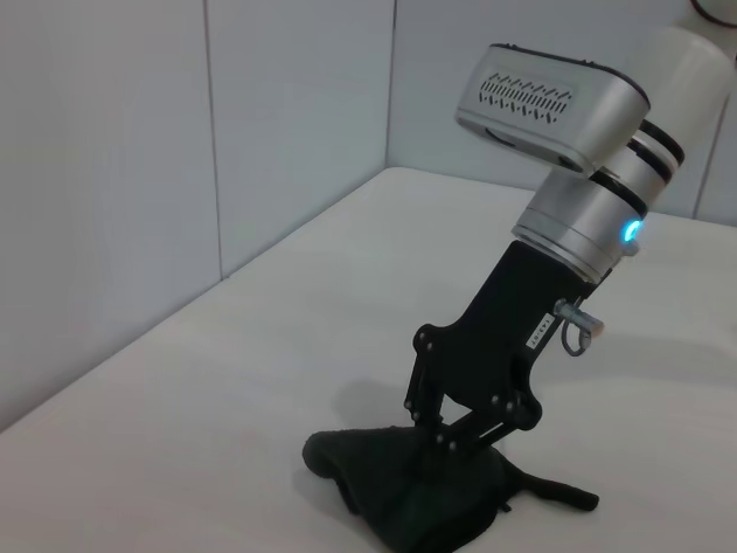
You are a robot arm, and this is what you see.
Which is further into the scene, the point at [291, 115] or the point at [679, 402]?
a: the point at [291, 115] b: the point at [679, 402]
a
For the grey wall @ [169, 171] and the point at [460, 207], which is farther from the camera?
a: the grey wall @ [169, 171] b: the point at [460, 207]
b
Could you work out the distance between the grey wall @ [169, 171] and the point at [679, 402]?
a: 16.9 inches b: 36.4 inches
a
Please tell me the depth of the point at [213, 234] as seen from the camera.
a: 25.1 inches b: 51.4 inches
a
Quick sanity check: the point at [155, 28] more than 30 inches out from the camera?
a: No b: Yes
a
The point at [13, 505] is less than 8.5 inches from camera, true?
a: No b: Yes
a
